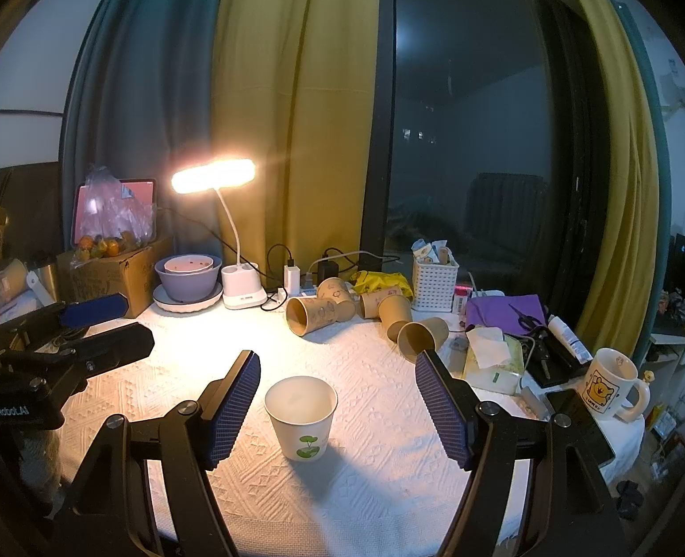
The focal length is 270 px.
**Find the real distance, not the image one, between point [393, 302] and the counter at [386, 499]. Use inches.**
Somewhere around 14.7 inches.

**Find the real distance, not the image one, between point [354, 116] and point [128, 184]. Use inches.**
Somewhere around 23.2 inches.

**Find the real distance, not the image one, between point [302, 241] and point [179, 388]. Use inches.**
Somewhere around 17.0 inches.

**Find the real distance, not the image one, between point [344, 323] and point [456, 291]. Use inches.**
Somewhere around 11.0 inches.

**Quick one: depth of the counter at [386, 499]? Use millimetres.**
207 millimetres, roughly.

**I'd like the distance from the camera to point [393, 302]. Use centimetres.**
I'd estimate 53.1 centimetres.

